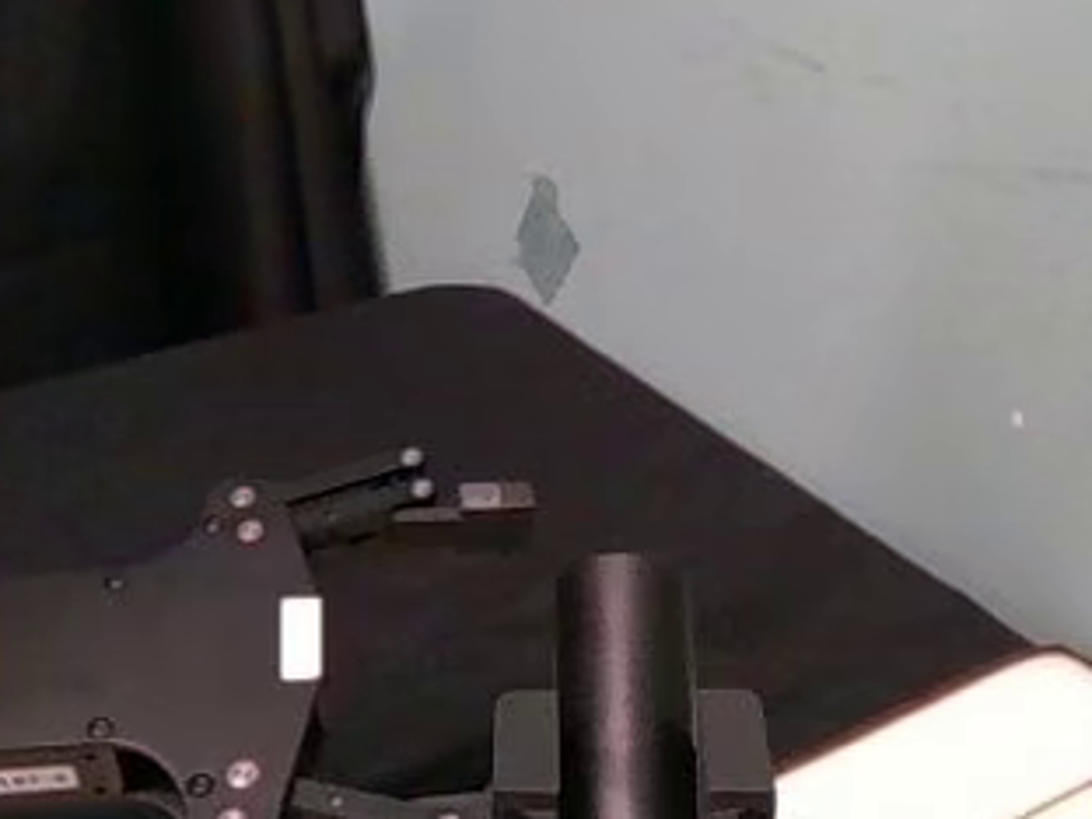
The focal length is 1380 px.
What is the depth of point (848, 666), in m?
0.473
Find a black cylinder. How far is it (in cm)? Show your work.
Pixel: (628, 722)
Edge pixels: (561, 785), (698, 785)
Span in pixels = 698 − 561 = 137 px
True span ≈ 1.5 cm
Distance from the camera = focal length × true span ÷ span in pixels = 1380 × 1.5 ÷ 137 = 15.1 cm
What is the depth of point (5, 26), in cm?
92.4
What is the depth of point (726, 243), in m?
0.607
